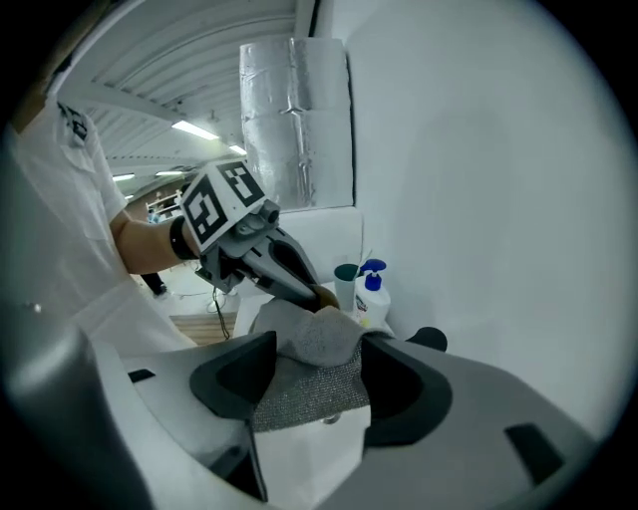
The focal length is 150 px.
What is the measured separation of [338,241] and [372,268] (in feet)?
0.956

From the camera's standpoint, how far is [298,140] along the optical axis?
424mm

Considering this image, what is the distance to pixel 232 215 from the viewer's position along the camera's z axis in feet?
0.378

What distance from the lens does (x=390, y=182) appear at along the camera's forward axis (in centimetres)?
32.9

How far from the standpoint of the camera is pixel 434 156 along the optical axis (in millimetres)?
191

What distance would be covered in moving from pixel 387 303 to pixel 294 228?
0.358 meters

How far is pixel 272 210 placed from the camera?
0.570 feet

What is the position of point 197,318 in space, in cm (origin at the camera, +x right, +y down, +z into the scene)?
(-131.7, 66.7, 128.7)

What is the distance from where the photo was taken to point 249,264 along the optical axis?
0.490ft

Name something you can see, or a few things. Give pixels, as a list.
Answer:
- grey cloth (310, 344)

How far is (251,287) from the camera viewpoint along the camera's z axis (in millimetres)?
486

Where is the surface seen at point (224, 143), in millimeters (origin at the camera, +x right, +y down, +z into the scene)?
(-2369, -2820, 2835)

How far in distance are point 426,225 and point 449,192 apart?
3.00 inches

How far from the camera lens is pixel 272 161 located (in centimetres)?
44.1

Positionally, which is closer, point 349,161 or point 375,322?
point 375,322

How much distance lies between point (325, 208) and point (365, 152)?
0.758 feet

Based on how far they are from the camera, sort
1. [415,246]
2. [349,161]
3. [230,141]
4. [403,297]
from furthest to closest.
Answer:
1. [230,141]
2. [349,161]
3. [403,297]
4. [415,246]

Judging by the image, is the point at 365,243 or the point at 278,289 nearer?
the point at 278,289
